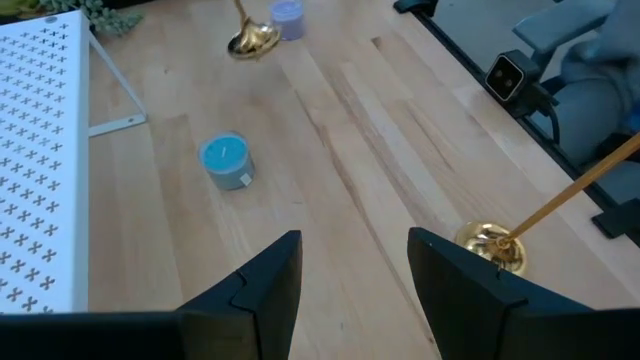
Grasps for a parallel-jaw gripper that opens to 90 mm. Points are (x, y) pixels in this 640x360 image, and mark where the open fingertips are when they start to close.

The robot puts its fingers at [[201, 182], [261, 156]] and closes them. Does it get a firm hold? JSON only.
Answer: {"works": true}

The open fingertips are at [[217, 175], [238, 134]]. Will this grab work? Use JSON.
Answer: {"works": false, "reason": "finger_hits_object"}

